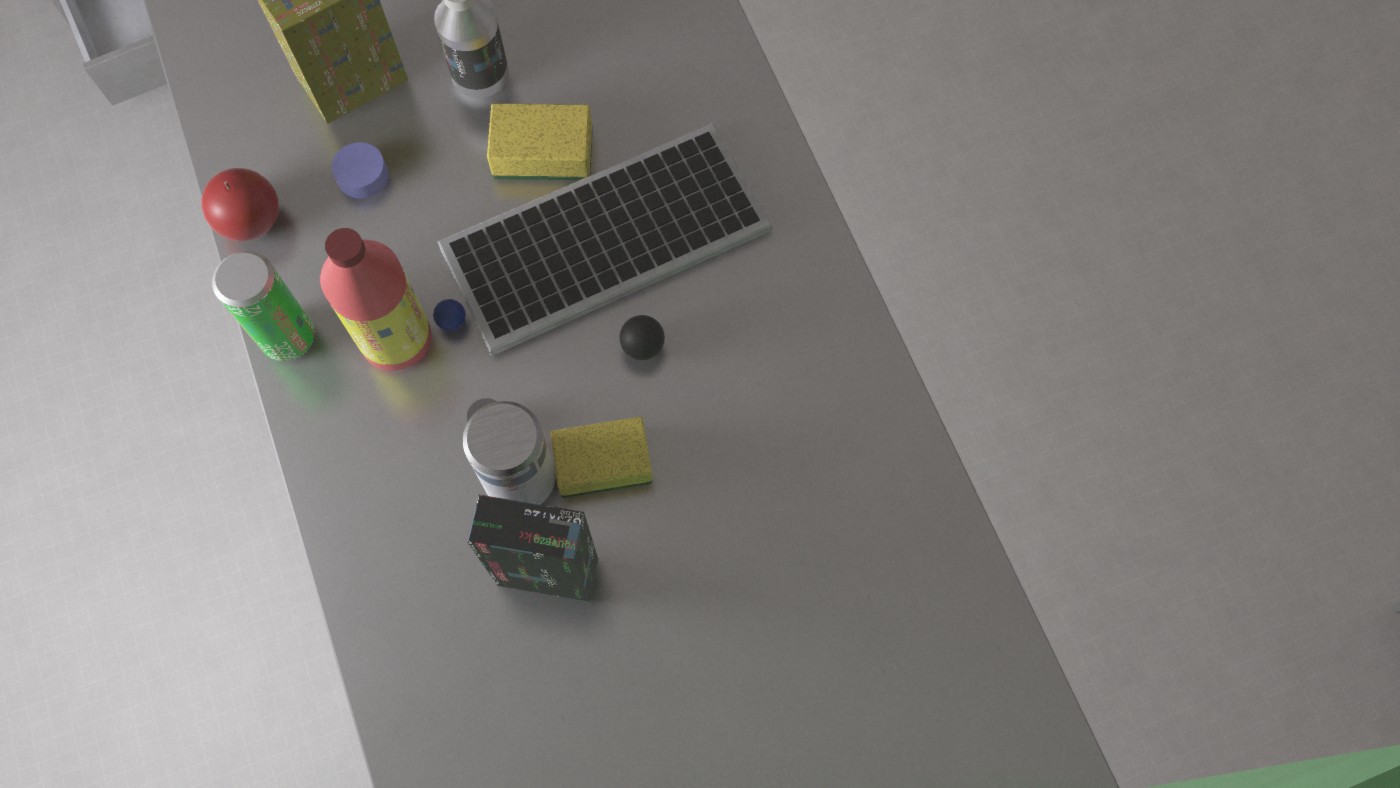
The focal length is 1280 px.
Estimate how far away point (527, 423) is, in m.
1.064
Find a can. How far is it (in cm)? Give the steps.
Location: (263, 305)
Edges: (240, 324), (288, 288)
Apparent size = √((288 − 240)² + (324 − 288)²) = 60 px
Physical size ≈ 5.1 cm
Distance = focal length × physical size ÷ apparent size = 1280 × 5.1 ÷ 60 = 108.8 cm
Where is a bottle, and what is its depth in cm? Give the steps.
Location: (374, 300)
Edges: (338, 315), (408, 280)
Apparent size = √((408 − 338)² + (315 − 280)²) = 78 px
Physical size ≈ 6.6 cm
Distance = focal length × physical size ÷ apparent size = 1280 × 6.6 ÷ 78 = 108.3 cm
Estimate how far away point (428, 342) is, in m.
1.214
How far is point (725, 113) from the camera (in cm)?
131.0
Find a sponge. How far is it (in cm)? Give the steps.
Location: (601, 457)
Edges: (554, 464), (647, 449)
Apparent size = √((647 − 554)² + (464 − 449)²) = 94 px
Physical size ≈ 8.5 cm
Distance = focal length × physical size ÷ apparent size = 1280 × 8.5 ÷ 94 = 115.7 cm
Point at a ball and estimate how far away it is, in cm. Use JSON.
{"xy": [449, 314], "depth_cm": 119.9}
